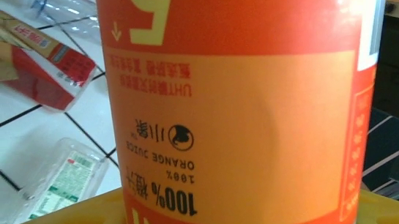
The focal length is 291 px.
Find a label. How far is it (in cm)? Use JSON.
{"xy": [234, 63], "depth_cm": 4.4}
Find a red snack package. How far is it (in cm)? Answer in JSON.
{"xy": [52, 67], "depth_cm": 31.5}
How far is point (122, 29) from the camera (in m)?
0.049
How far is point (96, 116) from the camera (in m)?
0.397
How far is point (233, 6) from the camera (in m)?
0.042
